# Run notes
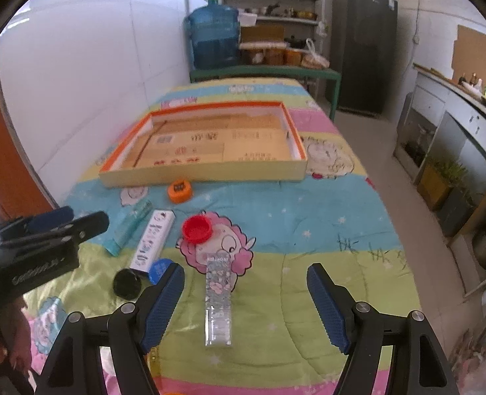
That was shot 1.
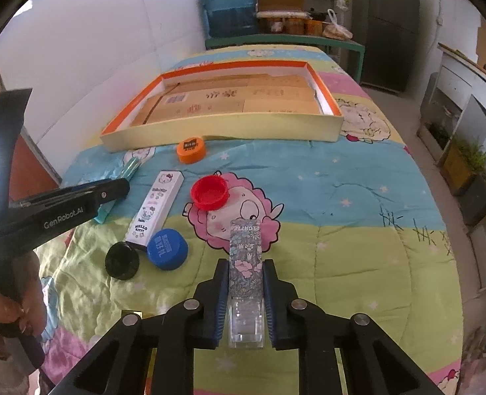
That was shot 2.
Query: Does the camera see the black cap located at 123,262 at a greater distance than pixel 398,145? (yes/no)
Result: no
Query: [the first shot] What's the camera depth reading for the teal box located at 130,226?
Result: That's 21.4 cm.
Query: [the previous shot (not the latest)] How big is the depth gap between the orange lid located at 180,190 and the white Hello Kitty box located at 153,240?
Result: Depth difference is 4.9 cm.
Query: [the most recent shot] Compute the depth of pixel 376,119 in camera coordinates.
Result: It's roughly 23.4 cm from the lens.
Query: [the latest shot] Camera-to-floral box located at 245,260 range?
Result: 11.4 cm or so.
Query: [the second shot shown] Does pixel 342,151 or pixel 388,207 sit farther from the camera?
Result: Pixel 342,151 is further away.
